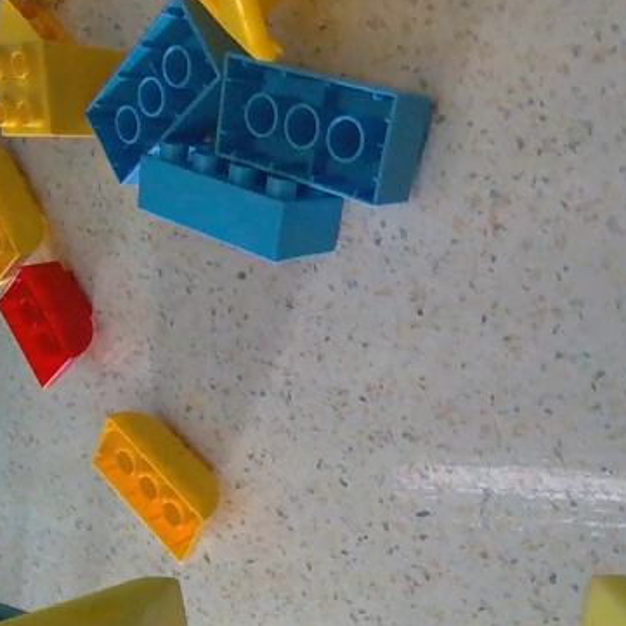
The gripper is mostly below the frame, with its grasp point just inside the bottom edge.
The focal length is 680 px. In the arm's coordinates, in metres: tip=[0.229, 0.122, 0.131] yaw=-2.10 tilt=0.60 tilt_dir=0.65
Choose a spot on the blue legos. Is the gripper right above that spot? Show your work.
Blue legos: at (274, 151)
Where the gripper would land: (610, 388)
Offset right in the picture ≈ -0.099 m
Offset up in the picture ≈ 0.067 m
Picture right, in the arm's axes = (cos(yaw), sin(yaw)) = (cos(-2.10), sin(-2.10)) = (-0.505, -0.863)
Picture up, in the arm's axes = (-sin(yaw), cos(yaw)) = (0.863, -0.505)
Move = offset right × picture right + offset up × picture up = -0.099 × (-0.505, -0.863) + 0.067 × (0.863, -0.505) = (0.108, 0.052) m
New position = tip + move = (0.229, 0.122) + (0.108, 0.052) = (0.337, 0.174) m
Length of the move = √(0.108² + 0.052²) = 0.120 m
Lined up (within 0.02 m)? 0.120 ≥ 0.02, so no
